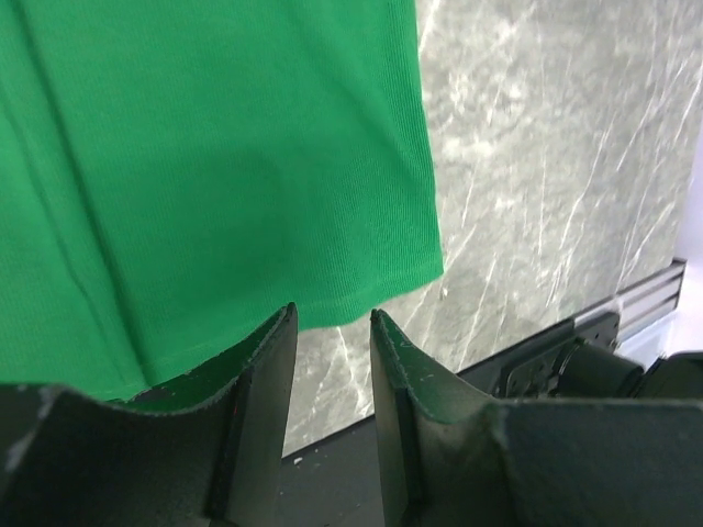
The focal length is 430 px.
The ribbed fabric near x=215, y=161 lies ahead of the gripper tips, along the gripper axis, by seventy-seven millimetres.
The lateral correction needed for the ribbed fabric is to the left.
